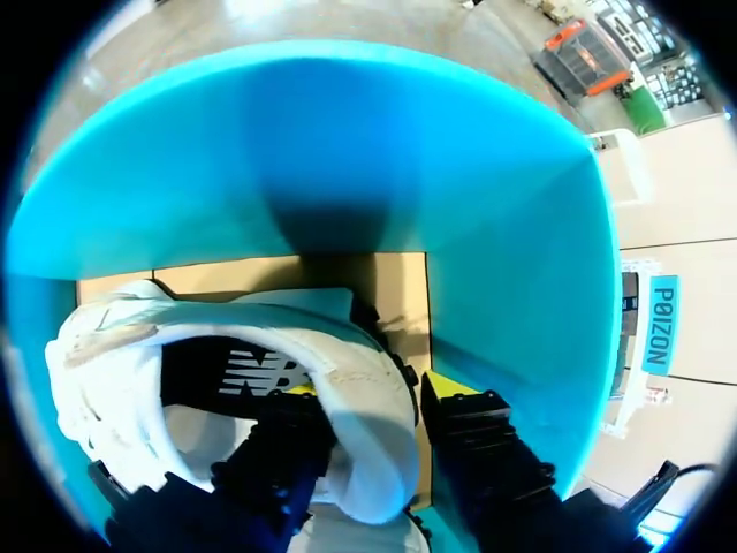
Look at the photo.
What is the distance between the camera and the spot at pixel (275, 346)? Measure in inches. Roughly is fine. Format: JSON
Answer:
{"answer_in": 3}
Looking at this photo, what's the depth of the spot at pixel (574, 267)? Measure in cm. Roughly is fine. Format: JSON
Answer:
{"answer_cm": 6}
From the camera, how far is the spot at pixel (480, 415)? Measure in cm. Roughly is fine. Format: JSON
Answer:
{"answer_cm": 7}
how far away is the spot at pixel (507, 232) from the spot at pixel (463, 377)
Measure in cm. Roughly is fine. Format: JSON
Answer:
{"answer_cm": 9}
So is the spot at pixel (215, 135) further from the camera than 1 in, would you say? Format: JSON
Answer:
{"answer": true}
